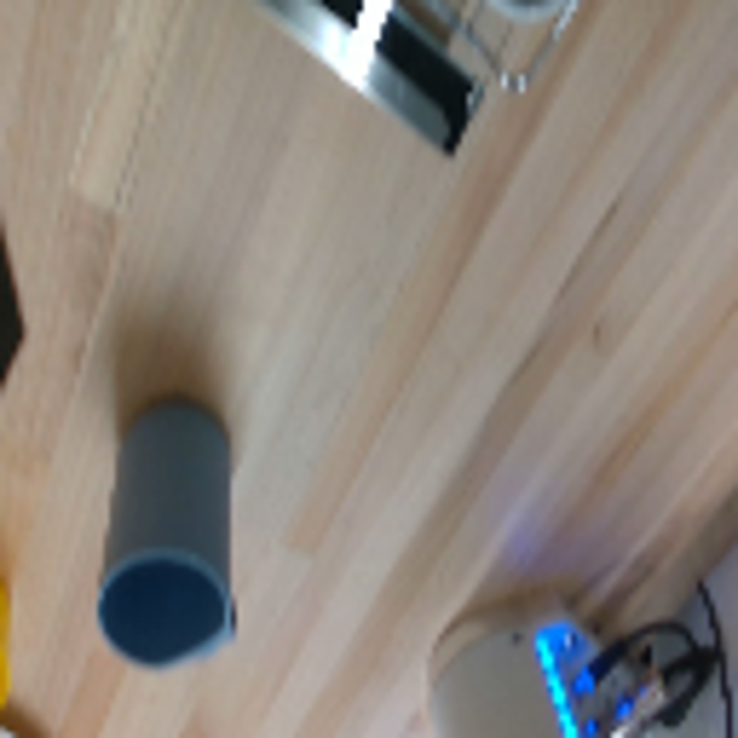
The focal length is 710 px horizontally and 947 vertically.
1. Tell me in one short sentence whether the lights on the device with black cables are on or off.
The device's blue lights are on.
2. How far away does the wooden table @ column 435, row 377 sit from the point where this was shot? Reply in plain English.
Seen from the camera, the wooden table @ column 435, row 377 lies at a depth of 50.1 cm.
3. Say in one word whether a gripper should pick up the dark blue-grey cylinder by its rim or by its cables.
Rim
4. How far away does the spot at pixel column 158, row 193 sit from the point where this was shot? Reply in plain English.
The spot at pixel column 158, row 193 appears at a camera distance of 41.2 cm.
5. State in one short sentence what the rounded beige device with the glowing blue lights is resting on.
It is resting on the wooden surface.
